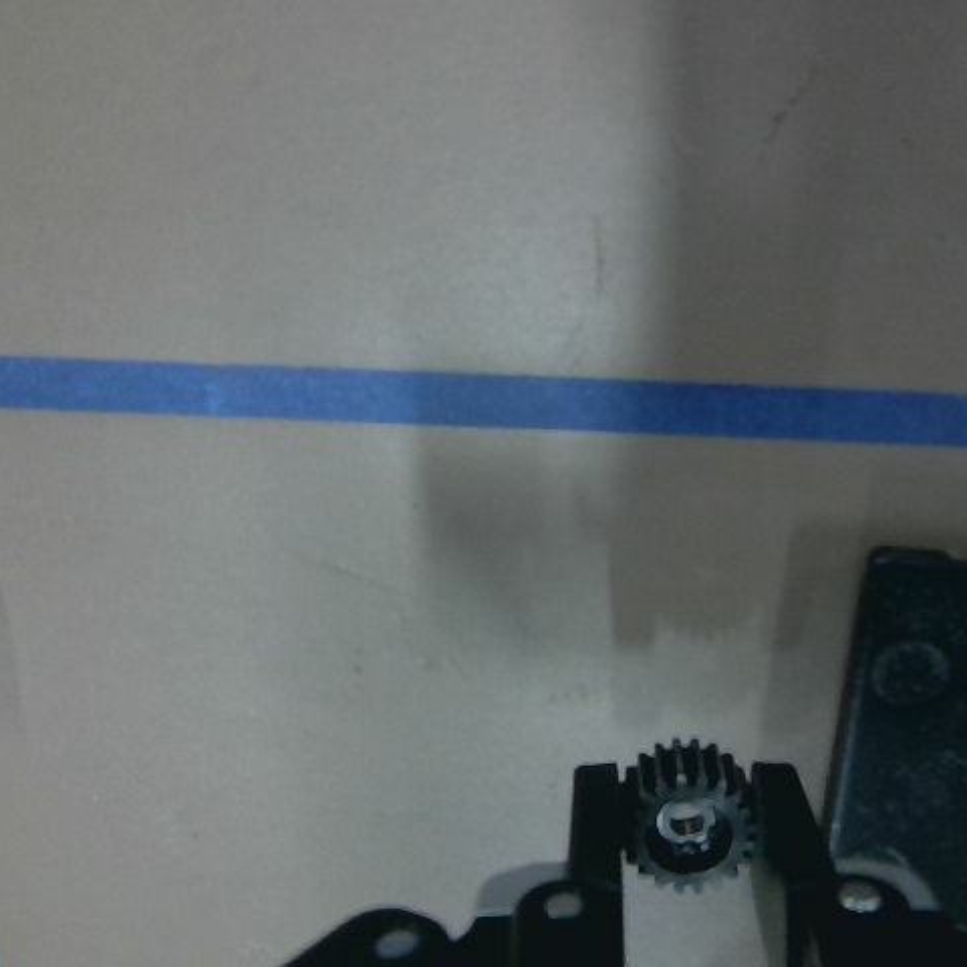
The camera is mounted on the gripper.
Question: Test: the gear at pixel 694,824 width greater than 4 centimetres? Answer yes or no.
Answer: No

